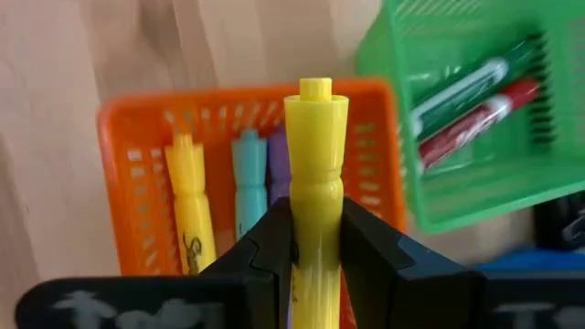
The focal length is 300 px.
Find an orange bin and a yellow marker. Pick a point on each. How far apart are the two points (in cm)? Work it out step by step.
Orange bin: pixel (141, 120), depth ~ 10.9 cm
Yellow marker: pixel (315, 110), depth ~ 8.1 cm
Difference across the image ~ 6.2 cm
Depth difference = 10.9 - 8.1 = 2.8 cm
Straight-line distance = sqrt(difference across the image**2 + depth difference**2) = sqrt(6.2**2 + 2.8**2) = 6.8 cm
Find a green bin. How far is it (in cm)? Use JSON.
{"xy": [431, 37], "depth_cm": 18.6}
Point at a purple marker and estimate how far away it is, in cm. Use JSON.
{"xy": [279, 164], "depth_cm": 14.9}
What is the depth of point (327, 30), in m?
0.174
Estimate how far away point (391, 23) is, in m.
0.124
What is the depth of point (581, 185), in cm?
15.4
